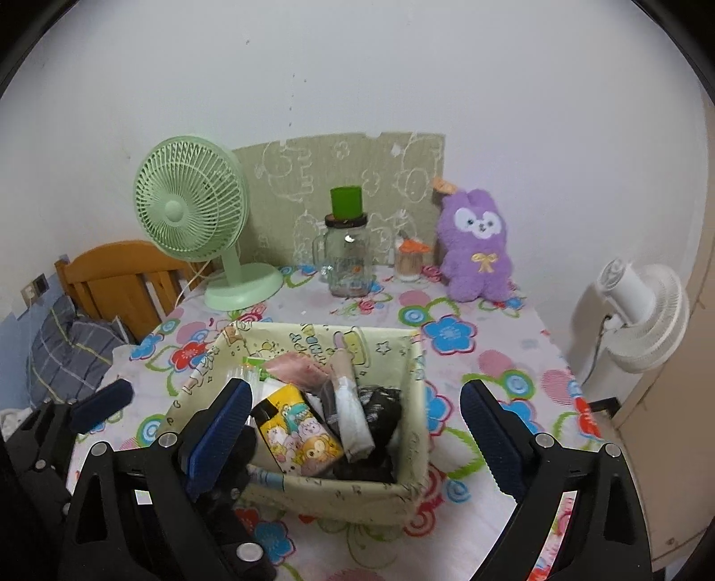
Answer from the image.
The green desk fan @ column 197, row 215 is at a depth of 335mm.
From the viewpoint of this photo, the purple plush bunny @ column 478, row 245 is 425mm away.
Of the pair the surface at column 547, row 199 and the yellow cartoon tissue pack @ column 303, row 429, the one farther out is the surface at column 547, row 199.
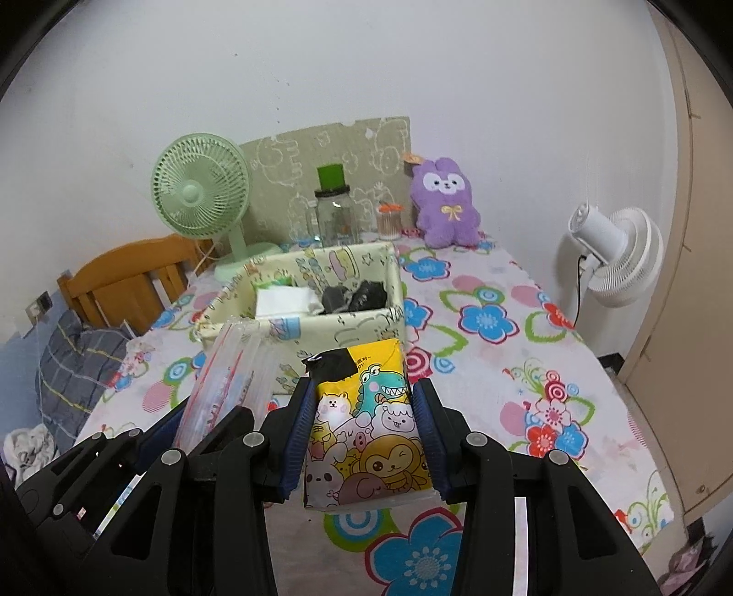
The white pack @ column 287, row 300 is at a depth of 307mm.
From the viewpoint of this photo, the yellow pack @ column 367, row 427 is 100mm away.
Of the pair the surface at column 379, row 76 and the surface at column 282, row 418, the one farther out is the surface at column 379, row 76.
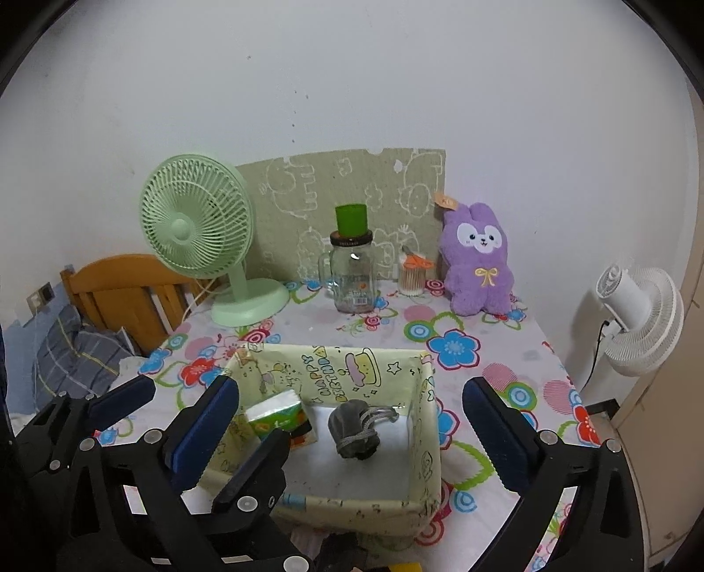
The surface at column 552, row 226 is at a depth of 479mm.
From the viewpoint of this photo, the purple plush bunny @ column 480, row 260 is 426mm away.
Of the pair the grey drawstring pouch @ column 354, row 431 and the cotton swab holder @ column 412, row 275, the one farther out is the cotton swab holder.
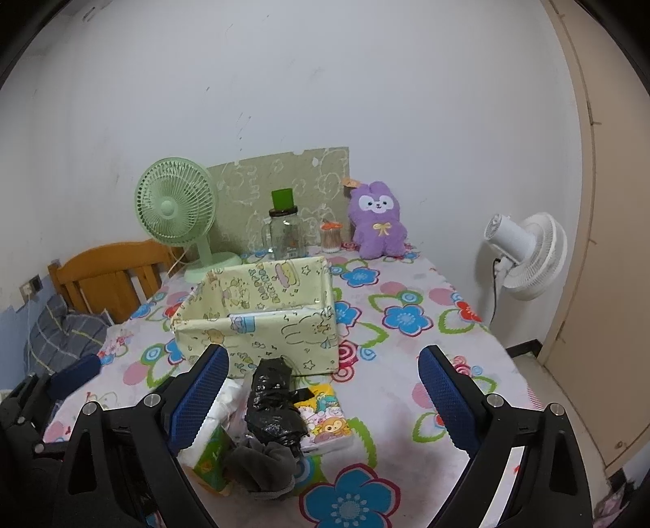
The grey sock @ column 259, row 466 is at a depth of 143mm.
From the viewpoint of this photo, the surface at column 430, row 377 is 98mm away.
Of the pair the surface at column 380, row 442 and the purple plush @ column 377, row 221, the one farther out is the purple plush @ column 377, row 221.
